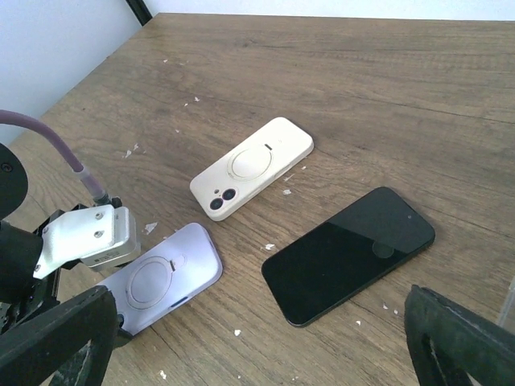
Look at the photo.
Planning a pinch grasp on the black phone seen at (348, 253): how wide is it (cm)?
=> Approx. 7.1 cm.
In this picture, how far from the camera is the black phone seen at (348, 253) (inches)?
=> Approx. 11.0 in.
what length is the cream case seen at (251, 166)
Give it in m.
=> Approx. 0.150 m.
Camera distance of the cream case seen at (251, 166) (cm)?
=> Approx. 37.1 cm.
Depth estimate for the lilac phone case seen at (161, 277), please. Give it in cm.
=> Approx. 32.5 cm.
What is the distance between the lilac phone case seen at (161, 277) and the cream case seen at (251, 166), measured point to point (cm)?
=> Approx. 15.8 cm.
